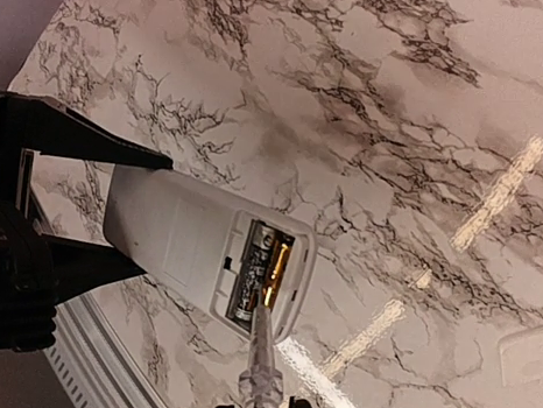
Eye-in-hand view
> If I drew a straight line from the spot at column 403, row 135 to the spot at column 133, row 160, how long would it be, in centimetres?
19 cm
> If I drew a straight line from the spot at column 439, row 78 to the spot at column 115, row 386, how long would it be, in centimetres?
41 cm
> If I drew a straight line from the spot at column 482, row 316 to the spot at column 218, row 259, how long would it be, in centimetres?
19 cm
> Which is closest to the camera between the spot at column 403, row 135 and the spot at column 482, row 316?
The spot at column 482, row 316
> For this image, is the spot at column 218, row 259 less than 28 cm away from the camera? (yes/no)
Yes
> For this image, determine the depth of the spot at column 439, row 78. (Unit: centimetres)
28 cm
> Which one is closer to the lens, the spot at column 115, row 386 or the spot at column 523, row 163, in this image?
The spot at column 523, row 163
